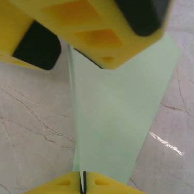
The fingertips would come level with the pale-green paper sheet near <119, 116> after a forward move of 4.9cm.
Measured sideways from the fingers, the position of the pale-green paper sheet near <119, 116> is 2.4cm to the right.
